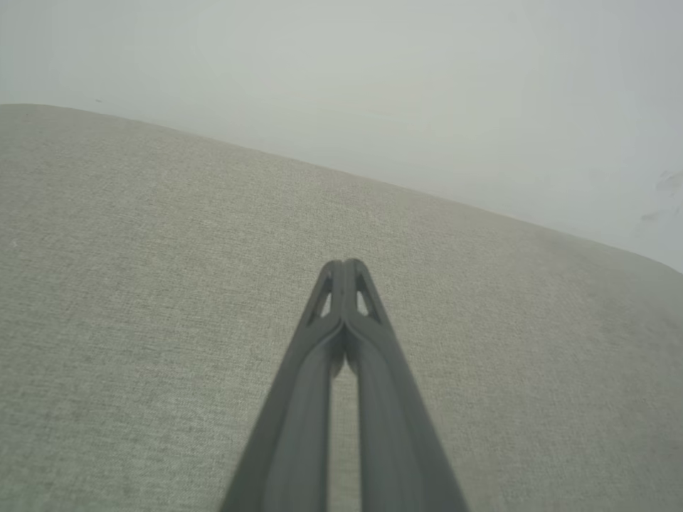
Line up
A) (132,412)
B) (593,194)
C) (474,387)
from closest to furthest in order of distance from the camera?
1. (132,412)
2. (474,387)
3. (593,194)

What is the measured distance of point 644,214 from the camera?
0.716 meters

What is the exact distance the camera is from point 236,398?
0.198 meters

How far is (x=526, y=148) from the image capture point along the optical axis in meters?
0.631

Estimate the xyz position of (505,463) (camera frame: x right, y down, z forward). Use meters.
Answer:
(0.102, 0.130, 0.213)

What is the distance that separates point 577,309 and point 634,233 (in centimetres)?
59.4

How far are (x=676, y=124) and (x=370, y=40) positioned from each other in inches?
23.69

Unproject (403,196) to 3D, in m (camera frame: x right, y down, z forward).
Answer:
(0.081, -0.079, 0.452)

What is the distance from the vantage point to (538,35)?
1.704 ft

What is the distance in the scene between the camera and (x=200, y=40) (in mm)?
538

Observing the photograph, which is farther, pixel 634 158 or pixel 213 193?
pixel 634 158

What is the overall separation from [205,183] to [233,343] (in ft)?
0.645

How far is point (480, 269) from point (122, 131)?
1.425 feet

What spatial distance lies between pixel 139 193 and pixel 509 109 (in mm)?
587

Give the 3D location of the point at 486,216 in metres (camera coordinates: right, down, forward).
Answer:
(0.201, -0.056, 0.471)

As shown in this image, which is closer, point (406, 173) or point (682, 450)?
point (682, 450)

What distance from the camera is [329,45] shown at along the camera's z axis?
0.537 m

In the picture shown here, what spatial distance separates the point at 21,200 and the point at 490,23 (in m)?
0.624

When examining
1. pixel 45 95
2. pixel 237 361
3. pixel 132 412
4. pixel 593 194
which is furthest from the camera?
pixel 593 194

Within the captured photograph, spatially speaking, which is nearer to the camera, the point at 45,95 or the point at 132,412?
the point at 132,412

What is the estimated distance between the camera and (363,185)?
448 millimetres

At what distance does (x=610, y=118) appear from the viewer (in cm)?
59.4

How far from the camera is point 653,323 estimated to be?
370 mm
